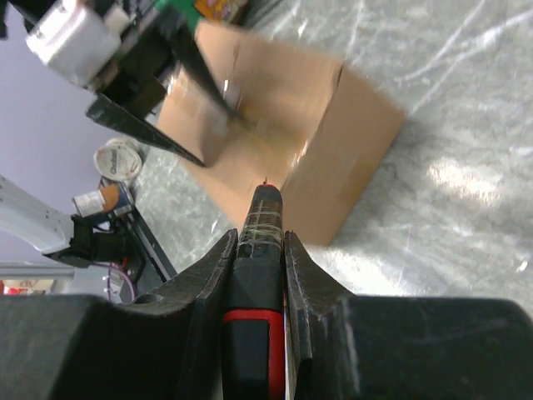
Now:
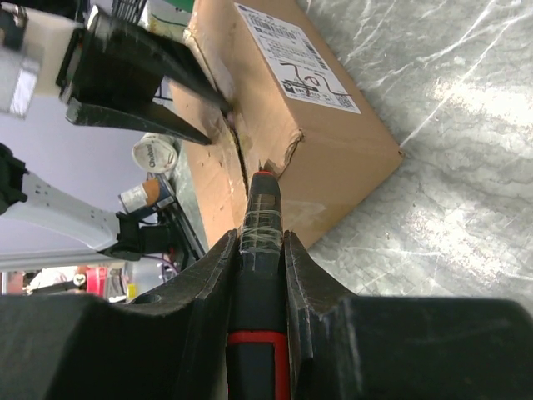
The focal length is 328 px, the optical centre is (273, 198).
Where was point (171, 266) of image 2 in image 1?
[124, 275]
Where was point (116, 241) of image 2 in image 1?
[68, 245]
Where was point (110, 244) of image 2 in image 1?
[60, 248]
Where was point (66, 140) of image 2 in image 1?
[15, 137]
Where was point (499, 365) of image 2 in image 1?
on the gripper
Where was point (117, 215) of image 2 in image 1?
[73, 218]
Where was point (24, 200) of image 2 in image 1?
out of view
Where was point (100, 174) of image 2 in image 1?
[47, 179]
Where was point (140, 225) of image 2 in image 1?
[94, 231]
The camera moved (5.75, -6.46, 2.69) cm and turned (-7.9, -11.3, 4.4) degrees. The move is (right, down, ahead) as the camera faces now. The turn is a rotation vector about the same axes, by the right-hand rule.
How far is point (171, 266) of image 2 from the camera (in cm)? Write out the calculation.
Match in image 1: (124, 275)
Lens distortion: small
Corrected for the turn = (124, 275) rotated by (7.9, 11.3, -4.4) degrees = (203, 233)
Disparity in y = 233 − 266 = -33 px
Pixels from centre = 233 − 198 = 35 px
Depth = (focal length × move down − pixels from centre × move ahead) / disparity = (328 × (-6.46) − 35 × 2.69) / (-33) = (-2118.88 − 94.15) / (-33) = -2213.03 / (-33) = 67.1 cm
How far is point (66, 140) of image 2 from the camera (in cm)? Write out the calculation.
Match in image 1: (15, 137)
Lens distortion: small
Corrected for the turn = (15, 137) rotated by (7.9, 11.3, -4.4) degrees = (96, 115)
Disparity in x = 96 − 66 = 30 px
Pixels from centre = 96 − 273 = -177 px
Depth = (focal length × move right − pixels from centre × move ahead) / disparity = (328 × 5.75 − (-177) × 2.69) / 30 = (1886 − (-476.13)) / 30 = 2362.13 / 30 = 78.7 cm
